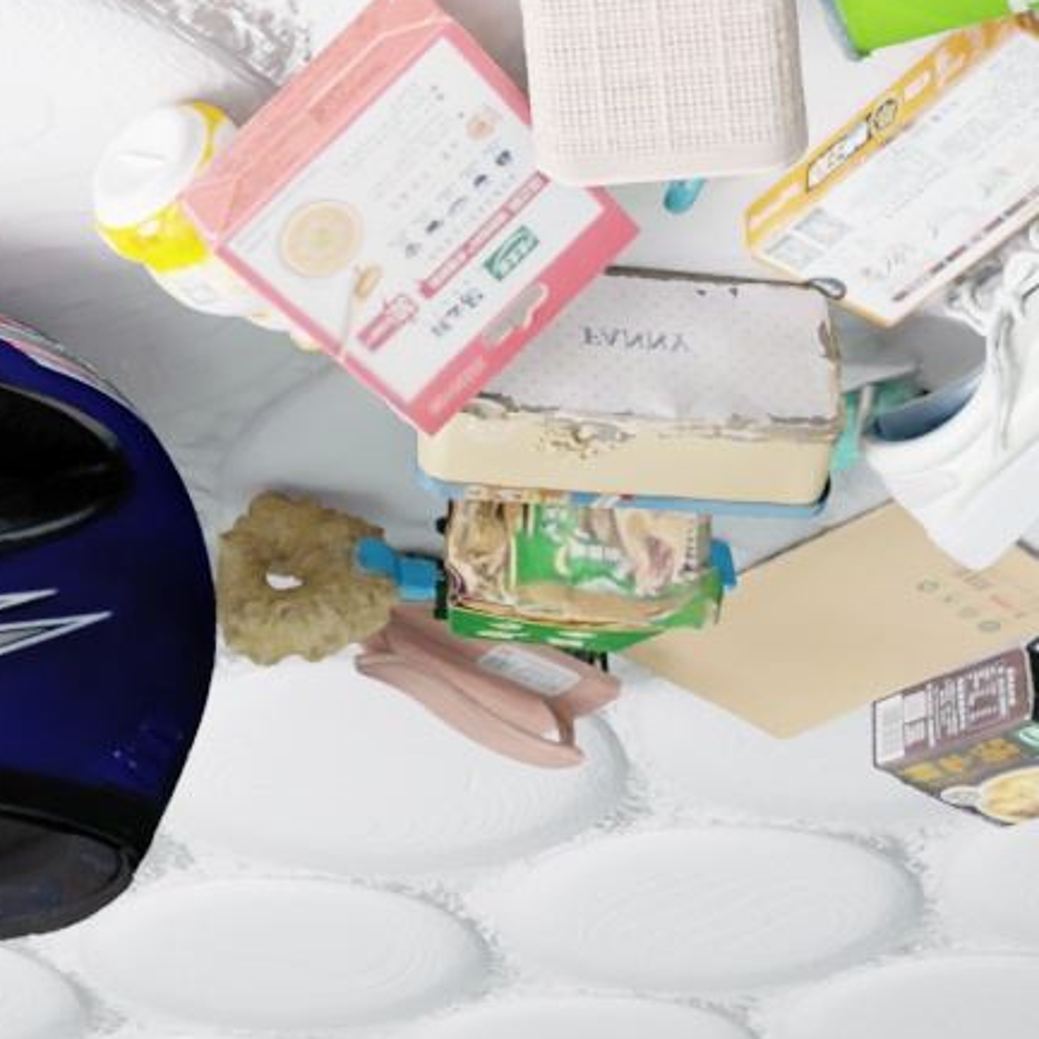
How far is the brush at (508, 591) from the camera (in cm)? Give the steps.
Opposite edges: (216, 578), (735, 578)
Physical size across the line of sight ~ 24.0 cm
Size in pixels = 735 - 216 = 519 px
Focal length ~ 2200 px
Depth = focal length * physical size / size in pixels = 2200 * 24.0 / 519 = 101.7 cm
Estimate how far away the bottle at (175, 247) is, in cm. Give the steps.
Opposite edges: (211, 105), (300, 347)
Physical size across the line of sight ~ 9.6 cm
Size in pixels = sqrt((300 - 211)**2 + (347 - 105)**2) = 258 px
Depth = focal length * physical size / size in pixels = 2200 * 9.6 / 258 = 81.9 cm
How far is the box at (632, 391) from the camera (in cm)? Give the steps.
Opposite edges: (420, 439), (833, 472)
Physical size across the line of sight ~ 16.5 cm
Size in pixels = sqrt((833 - 420)**2 + (472 - 439)**2) = 414 px
Depth = focal length * physical size / size in pixels = 2200 * 16.5 / 414 = 87.7 cm
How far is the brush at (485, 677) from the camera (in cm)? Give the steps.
Opposite edges: (360, 646), (582, 758)
Physical size across the line of sight ~ 12.1 cm
Size in pixels = sqrt((582 - 360)**2 + (758 - 646)**2) = 249 px
Depth = focal length * physical size / size in pixels = 2200 * 12.1 / 249 = 106.9 cm
